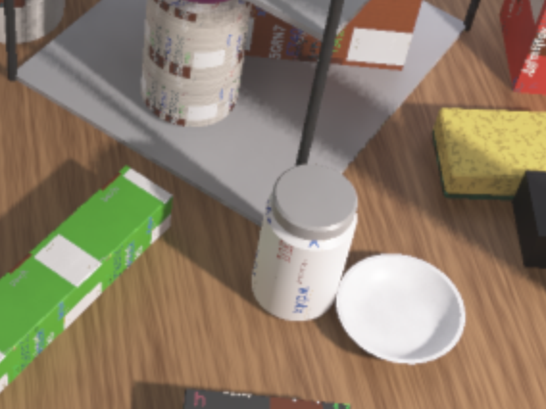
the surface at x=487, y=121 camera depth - 1.020 meters
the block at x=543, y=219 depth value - 0.949 meters
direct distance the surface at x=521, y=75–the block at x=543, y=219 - 0.174 meters
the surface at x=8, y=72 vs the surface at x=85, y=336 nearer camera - The surface at x=85, y=336
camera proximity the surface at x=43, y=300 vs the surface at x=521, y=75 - The surface at x=43, y=300
